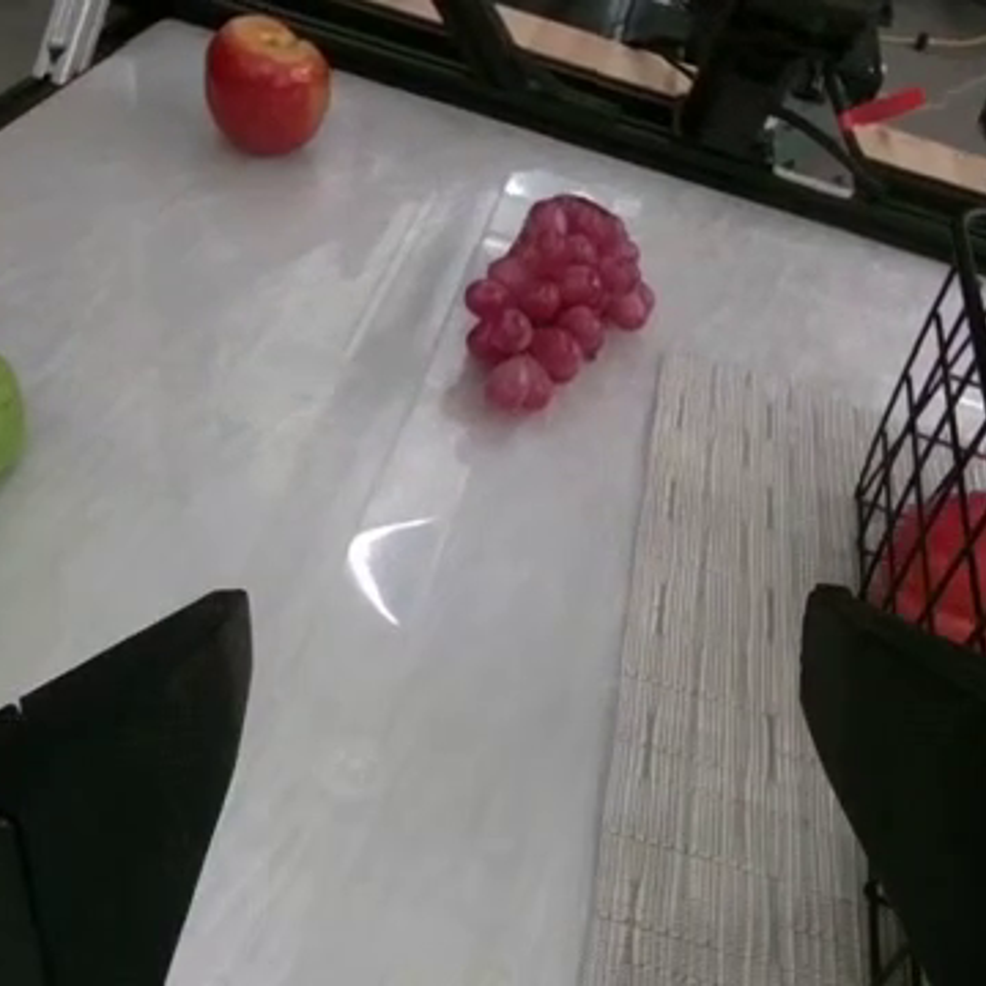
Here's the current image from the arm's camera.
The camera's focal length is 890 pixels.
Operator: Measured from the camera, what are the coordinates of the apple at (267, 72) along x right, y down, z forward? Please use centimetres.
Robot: -9.5, -20.7, 43.4
